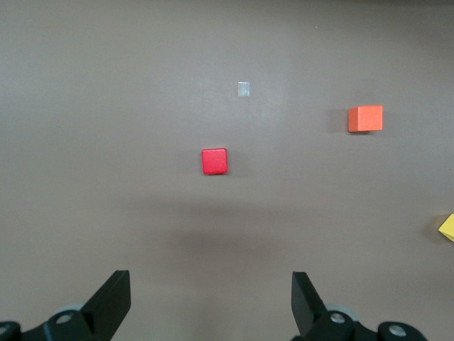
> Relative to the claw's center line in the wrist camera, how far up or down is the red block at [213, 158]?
up by 59 millimetres
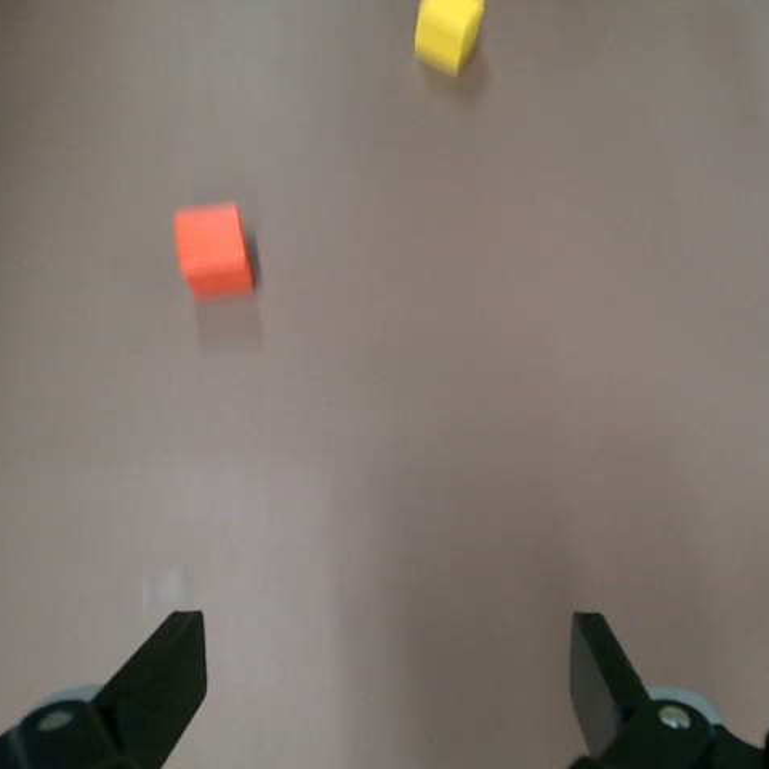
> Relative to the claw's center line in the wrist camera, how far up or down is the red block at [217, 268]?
up by 130 millimetres
